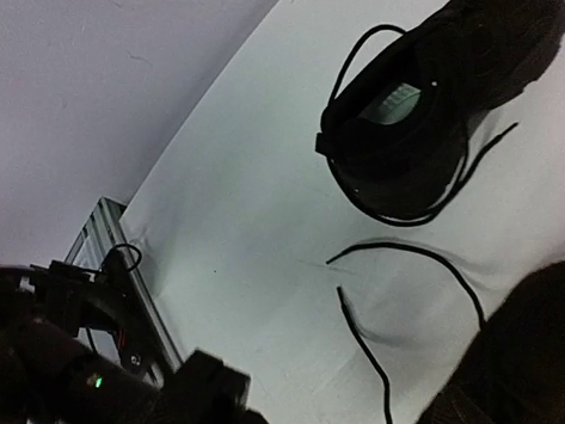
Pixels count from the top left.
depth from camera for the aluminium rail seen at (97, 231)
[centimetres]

63.6 centimeters

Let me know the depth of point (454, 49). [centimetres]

25.9 centimeters

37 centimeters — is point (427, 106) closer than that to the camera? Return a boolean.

true

